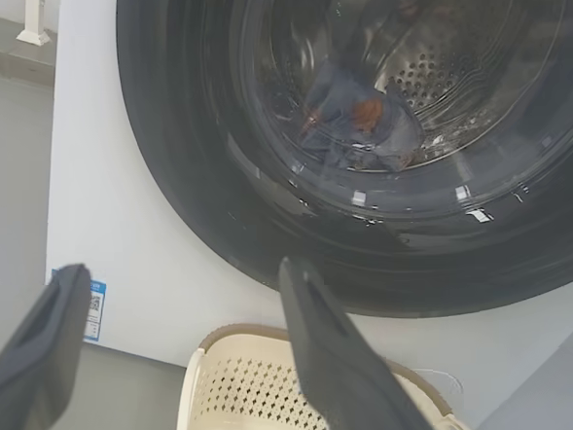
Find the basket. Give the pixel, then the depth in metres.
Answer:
[248,395], 0.599 metres

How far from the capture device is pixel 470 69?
497 mm

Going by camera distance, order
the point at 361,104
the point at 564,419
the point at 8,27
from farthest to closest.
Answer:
the point at 8,27 → the point at 564,419 → the point at 361,104

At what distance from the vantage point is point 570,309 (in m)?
0.557

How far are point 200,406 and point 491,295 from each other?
0.346 metres

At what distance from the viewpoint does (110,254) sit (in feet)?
1.668

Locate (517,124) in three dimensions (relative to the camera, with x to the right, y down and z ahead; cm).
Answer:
(21.5, -8.6, 49.2)

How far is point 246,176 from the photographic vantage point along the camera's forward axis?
440mm

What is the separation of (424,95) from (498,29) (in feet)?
0.320

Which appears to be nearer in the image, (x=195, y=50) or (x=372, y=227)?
(x=195, y=50)

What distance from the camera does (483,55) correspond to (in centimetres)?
48.3

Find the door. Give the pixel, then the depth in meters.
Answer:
(180, 92), 0.389 meters

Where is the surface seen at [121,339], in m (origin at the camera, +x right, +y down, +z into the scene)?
(-0.211, 0.161, 0.586)

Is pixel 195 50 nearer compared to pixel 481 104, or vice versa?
pixel 195 50

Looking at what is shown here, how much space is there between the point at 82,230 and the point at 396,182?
340 mm

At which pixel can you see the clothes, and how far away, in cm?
[354,116], 56.6 cm

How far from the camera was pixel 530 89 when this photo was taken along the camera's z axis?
478mm

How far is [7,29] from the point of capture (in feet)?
3.968

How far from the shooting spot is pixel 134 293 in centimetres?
54.0

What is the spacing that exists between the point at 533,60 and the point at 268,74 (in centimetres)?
23.4
